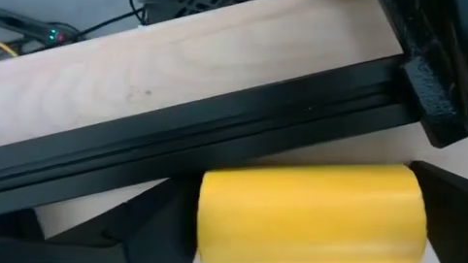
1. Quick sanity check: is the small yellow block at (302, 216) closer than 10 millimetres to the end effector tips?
No
